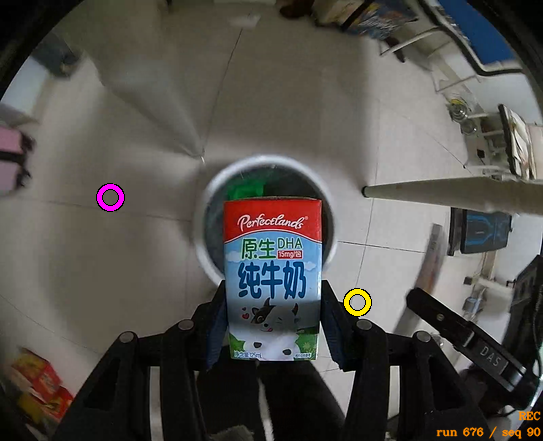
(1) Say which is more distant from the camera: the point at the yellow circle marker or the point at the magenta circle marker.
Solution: the point at the yellow circle marker
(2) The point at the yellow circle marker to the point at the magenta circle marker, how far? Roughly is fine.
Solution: about 26 inches
